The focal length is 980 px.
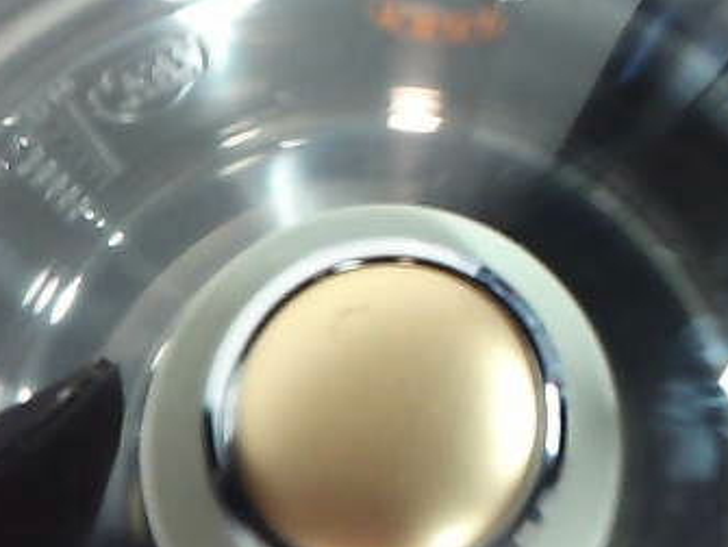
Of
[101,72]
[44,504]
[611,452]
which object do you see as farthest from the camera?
[101,72]

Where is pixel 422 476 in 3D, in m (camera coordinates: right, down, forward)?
(0.007, 0.025, 0.126)

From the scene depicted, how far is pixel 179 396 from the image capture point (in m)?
0.134

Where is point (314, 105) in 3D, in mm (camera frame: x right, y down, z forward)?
(-11, -38, 222)

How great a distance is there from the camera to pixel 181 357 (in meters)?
0.138

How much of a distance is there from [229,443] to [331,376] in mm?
15

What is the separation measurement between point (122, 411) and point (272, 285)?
0.96 inches

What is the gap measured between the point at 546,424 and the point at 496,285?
0.065 feet

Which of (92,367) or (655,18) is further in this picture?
(655,18)

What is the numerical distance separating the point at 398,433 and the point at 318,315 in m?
0.019

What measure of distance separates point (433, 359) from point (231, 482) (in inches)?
1.16

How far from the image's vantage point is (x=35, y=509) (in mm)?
112

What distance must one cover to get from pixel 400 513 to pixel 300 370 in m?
0.022

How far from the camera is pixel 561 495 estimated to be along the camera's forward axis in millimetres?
129

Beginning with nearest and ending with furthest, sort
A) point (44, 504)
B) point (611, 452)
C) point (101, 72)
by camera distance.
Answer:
point (44, 504)
point (611, 452)
point (101, 72)

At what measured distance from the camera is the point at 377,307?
0.132m

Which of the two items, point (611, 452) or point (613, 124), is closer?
point (611, 452)

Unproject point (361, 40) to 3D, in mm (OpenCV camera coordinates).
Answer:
(-1, -51, 215)

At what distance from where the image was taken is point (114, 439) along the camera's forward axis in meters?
0.128

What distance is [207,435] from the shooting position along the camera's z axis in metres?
0.130

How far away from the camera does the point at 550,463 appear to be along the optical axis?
0.420 feet

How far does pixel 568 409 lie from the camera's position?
132 mm

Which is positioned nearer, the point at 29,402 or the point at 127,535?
the point at 29,402
